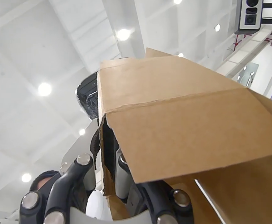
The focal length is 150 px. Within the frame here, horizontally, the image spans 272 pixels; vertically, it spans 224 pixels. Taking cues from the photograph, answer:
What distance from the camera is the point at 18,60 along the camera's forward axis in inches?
117.97

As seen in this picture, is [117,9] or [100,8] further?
[117,9]

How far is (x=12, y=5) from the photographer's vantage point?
100.45 inches

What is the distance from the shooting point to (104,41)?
3.704 metres

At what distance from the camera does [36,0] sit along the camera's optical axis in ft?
8.861

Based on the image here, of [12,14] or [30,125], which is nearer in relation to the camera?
[12,14]

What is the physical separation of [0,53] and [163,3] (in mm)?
4426

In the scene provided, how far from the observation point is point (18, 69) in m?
3.074

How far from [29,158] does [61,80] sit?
2.813 m

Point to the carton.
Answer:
[202, 137]

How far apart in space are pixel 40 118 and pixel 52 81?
1222 mm

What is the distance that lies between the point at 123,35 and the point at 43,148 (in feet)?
13.692

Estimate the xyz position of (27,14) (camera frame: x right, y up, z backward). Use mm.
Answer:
(-2126, 1954, -2732)

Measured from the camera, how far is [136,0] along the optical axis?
385.3cm

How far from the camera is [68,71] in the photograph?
3723 mm

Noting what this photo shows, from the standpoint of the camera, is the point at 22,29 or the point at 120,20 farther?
the point at 120,20

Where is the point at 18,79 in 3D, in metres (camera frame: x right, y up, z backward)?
(-2.742, 0.765, -3.165)

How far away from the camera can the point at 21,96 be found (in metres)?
3.506
